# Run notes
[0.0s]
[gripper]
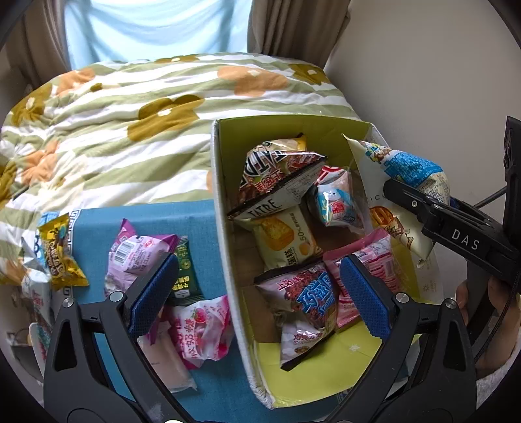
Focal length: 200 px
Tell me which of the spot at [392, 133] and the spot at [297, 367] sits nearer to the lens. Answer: spot at [297, 367]
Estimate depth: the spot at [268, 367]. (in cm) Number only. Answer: 19.3
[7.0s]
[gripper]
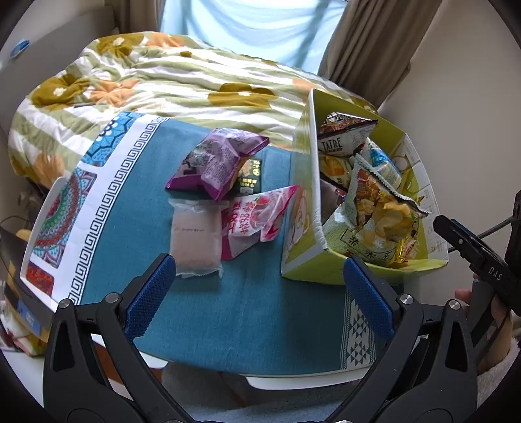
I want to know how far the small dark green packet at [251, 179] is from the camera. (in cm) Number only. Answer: 34.5
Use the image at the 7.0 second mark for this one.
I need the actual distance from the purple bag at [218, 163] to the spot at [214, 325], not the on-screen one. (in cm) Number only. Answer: 22.1
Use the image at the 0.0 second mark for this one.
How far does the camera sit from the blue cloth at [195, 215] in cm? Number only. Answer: 31.0
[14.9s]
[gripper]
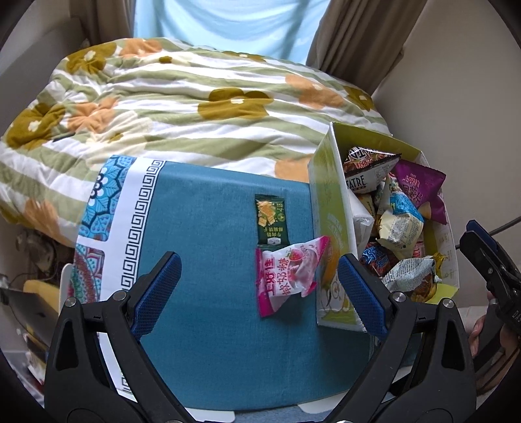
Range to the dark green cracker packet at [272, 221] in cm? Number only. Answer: 33.6
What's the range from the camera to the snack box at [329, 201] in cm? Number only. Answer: 29.1
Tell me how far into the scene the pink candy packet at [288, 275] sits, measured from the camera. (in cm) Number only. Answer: 26.8
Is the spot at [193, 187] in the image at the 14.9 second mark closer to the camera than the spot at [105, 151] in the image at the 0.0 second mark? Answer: Yes.
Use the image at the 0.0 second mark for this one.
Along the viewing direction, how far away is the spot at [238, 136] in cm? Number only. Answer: 25.5
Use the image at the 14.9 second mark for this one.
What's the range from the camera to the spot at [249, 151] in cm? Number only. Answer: 62.9
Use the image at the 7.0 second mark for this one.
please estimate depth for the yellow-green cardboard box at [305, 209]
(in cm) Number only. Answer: 23.3
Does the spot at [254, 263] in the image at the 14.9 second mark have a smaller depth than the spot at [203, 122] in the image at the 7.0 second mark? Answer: Yes.
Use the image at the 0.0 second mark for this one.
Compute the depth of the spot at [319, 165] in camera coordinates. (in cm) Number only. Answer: 19.7
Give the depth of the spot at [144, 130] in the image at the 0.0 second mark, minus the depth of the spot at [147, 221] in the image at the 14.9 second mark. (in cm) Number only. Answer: 28.7
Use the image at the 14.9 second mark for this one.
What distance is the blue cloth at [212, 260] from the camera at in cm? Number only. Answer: 29.1
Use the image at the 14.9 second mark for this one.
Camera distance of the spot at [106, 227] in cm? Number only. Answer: 26.7
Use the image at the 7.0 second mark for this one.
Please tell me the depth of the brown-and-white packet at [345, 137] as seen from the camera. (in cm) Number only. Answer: 30.9
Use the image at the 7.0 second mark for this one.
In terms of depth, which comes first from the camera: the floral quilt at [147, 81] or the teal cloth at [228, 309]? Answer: teal cloth
